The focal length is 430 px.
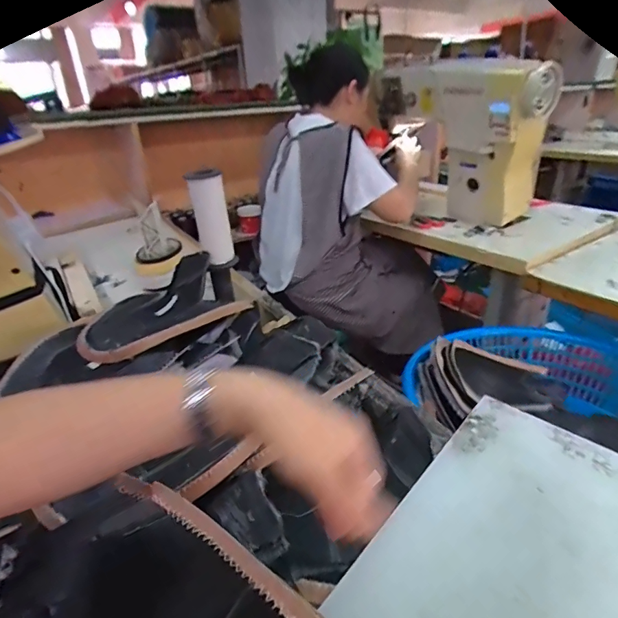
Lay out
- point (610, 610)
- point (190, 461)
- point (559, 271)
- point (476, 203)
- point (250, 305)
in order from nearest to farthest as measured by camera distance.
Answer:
point (610, 610) → point (190, 461) → point (250, 305) → point (559, 271) → point (476, 203)

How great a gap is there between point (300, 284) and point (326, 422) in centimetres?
95.9

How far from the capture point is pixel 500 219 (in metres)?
1.201

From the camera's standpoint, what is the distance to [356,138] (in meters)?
1.106

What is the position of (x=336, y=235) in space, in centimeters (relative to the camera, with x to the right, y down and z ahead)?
(7.8, -20.8, 120.5)

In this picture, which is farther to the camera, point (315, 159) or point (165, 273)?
point (315, 159)

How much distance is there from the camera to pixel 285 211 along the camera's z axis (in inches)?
48.30

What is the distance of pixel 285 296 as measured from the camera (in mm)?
1269

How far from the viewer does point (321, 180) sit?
115.4cm

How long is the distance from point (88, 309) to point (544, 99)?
1.145 meters

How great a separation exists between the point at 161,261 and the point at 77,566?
0.618 m

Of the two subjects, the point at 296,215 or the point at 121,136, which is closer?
the point at 296,215

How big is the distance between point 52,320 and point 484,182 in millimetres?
1093

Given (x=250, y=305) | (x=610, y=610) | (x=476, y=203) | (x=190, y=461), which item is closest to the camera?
(x=610, y=610)

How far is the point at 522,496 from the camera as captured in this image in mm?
344

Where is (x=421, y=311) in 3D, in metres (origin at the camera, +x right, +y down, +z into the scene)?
(0.377, 0.008, 1.426)

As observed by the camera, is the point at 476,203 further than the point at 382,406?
Yes

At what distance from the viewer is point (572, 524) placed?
321 millimetres

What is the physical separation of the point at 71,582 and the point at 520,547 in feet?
1.109

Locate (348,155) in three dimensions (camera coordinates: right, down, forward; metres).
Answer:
(0.103, -0.400, 1.113)

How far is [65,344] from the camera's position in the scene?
624 mm

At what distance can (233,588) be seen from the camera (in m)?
0.290

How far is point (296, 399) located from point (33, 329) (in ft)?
2.092
